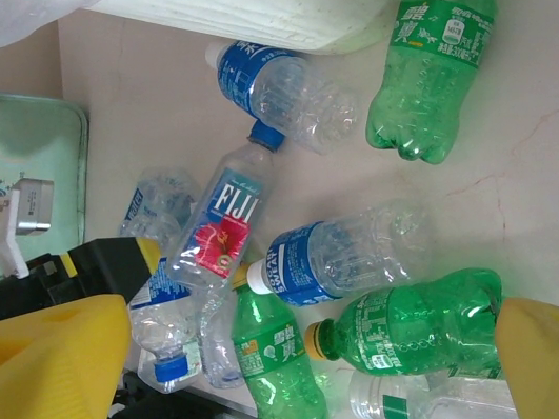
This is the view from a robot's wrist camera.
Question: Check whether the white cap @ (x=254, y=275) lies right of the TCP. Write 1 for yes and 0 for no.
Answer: 0

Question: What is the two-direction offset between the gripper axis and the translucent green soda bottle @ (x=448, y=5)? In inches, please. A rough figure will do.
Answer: It's 3 in to the right and 2 in up.

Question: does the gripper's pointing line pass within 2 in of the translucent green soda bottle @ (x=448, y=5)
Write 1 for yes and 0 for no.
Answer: 0

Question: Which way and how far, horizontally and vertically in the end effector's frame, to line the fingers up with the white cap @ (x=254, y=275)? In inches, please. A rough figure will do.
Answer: The alignment correction needed for the white cap @ (x=254, y=275) in the gripper's frame is 2 in to the left and 7 in down.

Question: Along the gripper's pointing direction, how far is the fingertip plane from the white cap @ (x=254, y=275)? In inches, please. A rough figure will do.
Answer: About 8 in.

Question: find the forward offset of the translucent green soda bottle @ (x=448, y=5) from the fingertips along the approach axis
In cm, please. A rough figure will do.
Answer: About 19 cm along the axis.

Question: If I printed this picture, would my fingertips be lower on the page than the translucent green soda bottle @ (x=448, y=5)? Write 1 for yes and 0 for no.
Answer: 1.

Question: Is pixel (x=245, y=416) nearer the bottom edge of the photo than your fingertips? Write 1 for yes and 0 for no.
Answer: 1.

